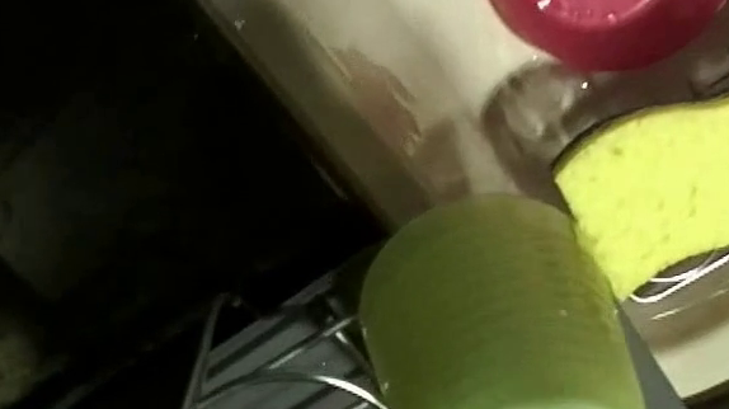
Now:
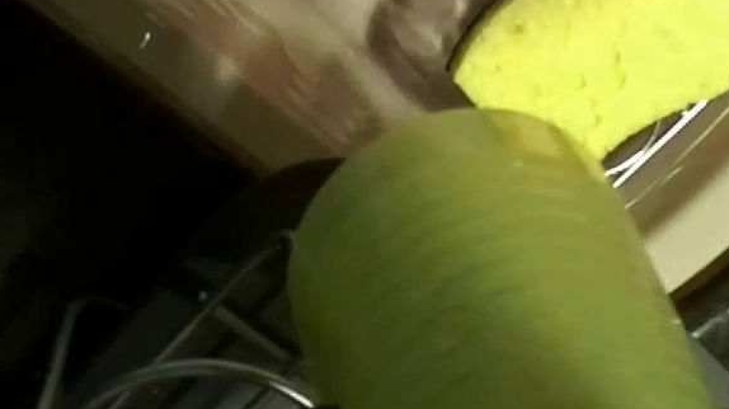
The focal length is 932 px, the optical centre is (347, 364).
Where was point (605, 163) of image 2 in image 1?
[660, 272]
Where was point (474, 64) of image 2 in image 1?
[574, 171]
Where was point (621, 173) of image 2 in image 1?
[672, 284]
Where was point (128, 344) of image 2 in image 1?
[256, 341]
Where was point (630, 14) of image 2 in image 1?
[712, 160]
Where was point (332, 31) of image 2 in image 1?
[451, 96]
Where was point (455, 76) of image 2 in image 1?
[556, 177]
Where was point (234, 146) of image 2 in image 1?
[371, 200]
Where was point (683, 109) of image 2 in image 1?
out of view
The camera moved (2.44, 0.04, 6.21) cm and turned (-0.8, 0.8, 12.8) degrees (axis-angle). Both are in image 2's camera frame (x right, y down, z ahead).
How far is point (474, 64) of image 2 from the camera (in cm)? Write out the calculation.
Match in image 1: (574, 171)
Lens distortion: small
With the camera's turn undone = (574, 171) rotated by (0.8, -0.8, -12.8) degrees = (511, 114)
Parallax in y = 114 - 64 = 50 px
Pixels from centre = 114 - 364 = -250 px
Depth = (focal length * move down - pixels from centre * move ahead) / parallax = (932 * 0.04 - (-250) * 6.21) / 50 = (37.28 - (-1552.5)) / 50 = 1589.78 / 50 = 31.8 cm
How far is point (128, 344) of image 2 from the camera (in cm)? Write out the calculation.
Match in image 1: (256, 341)
Lens distortion: small
With the camera's turn undone = (256, 341) rotated by (0.8, -0.8, -12.8) degrees = (239, 350)
Parallax in x = 239 - 128 = 111 px
Pixels from centre = 239 - 347 = -108 px
Depth = (focal length * move right - pixels from centre * move ahead) / parallax = (932 * 2.44 - (-108) * 6.21) / 111 = (2274.08 - (-670.68)) / 111 = 2944.76 / 111 = 26.5 cm
